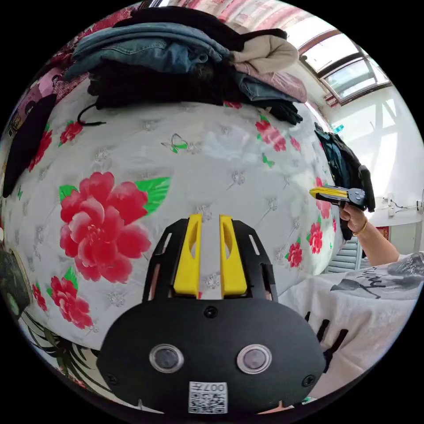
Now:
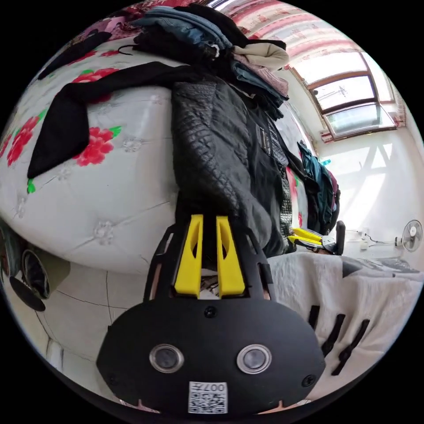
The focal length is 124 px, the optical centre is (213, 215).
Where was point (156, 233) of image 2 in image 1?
hidden
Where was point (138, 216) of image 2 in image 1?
hidden
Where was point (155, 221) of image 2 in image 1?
hidden
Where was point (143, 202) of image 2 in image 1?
hidden
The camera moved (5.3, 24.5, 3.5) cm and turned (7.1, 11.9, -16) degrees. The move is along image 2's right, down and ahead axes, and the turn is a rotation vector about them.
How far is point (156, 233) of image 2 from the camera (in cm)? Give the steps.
In image 1: hidden, so can't triangulate
Depth ≈ 15.9 cm
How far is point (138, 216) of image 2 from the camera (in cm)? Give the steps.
In image 1: hidden, so can't triangulate
Depth ≈ 14.7 cm
